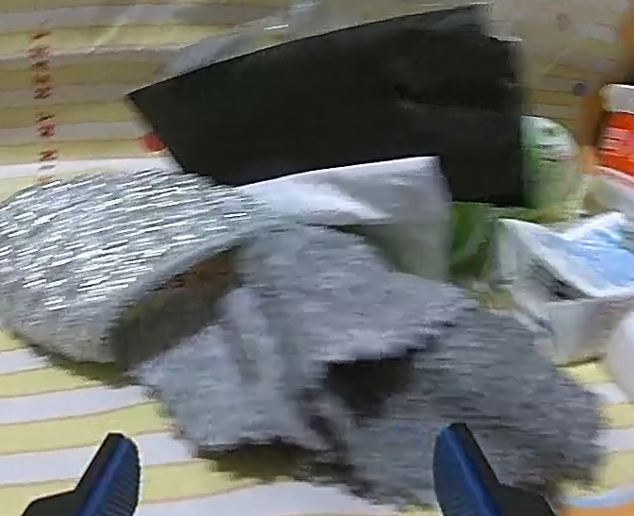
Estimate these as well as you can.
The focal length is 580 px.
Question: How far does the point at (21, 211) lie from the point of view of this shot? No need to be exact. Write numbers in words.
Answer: twenty-two centimetres

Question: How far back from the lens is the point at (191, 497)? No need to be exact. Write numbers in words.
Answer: seventeen centimetres

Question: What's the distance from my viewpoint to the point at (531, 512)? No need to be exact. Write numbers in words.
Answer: nine centimetres

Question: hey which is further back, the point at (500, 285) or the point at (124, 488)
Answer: the point at (500, 285)

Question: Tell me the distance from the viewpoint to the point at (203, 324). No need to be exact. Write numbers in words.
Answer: twenty-one centimetres

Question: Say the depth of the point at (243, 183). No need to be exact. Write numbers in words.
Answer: twenty-seven centimetres

